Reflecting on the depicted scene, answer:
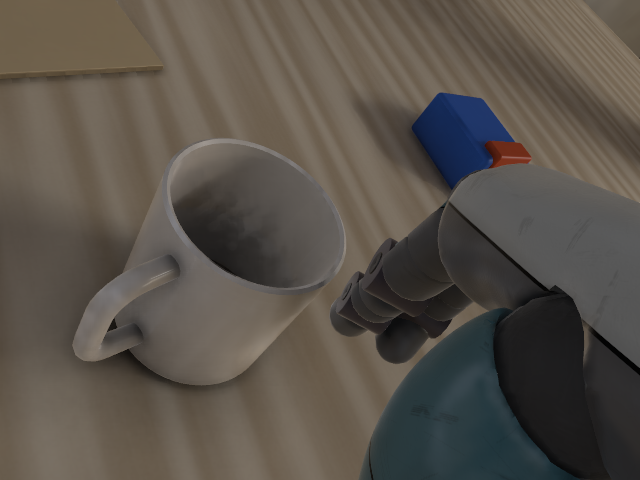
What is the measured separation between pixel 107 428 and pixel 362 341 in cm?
16.8

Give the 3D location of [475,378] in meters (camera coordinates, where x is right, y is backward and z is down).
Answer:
(0.025, -0.094, 0.022)

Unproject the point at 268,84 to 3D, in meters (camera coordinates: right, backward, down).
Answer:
(-0.045, -0.507, -0.135)

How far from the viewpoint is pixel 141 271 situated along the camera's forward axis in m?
0.227

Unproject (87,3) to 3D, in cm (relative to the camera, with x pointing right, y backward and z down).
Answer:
(-17.7, -44.4, -18.0)

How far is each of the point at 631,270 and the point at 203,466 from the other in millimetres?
242

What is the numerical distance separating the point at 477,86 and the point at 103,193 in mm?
537

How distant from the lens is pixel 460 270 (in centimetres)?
13.6

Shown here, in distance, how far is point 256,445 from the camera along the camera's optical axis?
0.299 m

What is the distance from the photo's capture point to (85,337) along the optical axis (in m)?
0.233

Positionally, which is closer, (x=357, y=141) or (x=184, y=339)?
(x=184, y=339)

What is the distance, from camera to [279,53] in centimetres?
54.9

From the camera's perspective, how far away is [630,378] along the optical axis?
0.251 ft

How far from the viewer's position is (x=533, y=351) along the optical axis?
0.091 metres

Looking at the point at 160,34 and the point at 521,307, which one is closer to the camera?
the point at 521,307

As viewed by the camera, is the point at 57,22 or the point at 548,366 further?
the point at 57,22

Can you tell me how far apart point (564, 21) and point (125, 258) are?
1.131 m

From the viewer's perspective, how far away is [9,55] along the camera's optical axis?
0.372 meters

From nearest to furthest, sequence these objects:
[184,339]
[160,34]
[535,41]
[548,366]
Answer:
[548,366] → [184,339] → [160,34] → [535,41]

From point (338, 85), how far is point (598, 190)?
18.69 inches

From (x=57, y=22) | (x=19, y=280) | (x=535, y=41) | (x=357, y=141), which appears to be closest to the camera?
(x=19, y=280)

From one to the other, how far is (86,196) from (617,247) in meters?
0.311

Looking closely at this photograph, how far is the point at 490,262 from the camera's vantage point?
0.120m
